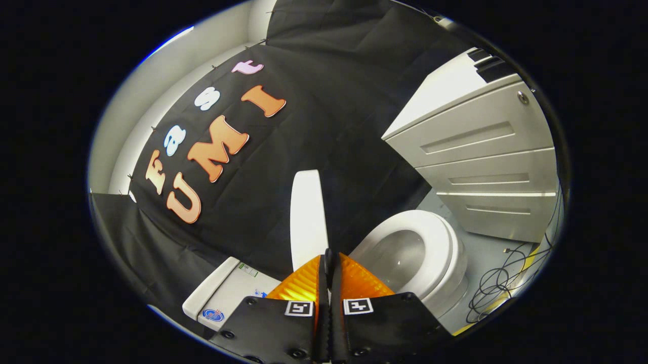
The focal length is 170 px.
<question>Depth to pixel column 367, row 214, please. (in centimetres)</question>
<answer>92.6 centimetres.</answer>
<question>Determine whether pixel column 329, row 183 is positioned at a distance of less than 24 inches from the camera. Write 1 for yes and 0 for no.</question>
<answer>0</answer>
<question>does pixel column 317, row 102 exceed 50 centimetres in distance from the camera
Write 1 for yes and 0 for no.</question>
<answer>1</answer>
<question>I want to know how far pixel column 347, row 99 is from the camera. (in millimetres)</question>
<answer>882 millimetres.</answer>
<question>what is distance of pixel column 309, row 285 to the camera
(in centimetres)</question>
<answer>9.4 centimetres.</answer>
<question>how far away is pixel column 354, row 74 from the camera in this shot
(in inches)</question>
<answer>33.9 inches.</answer>
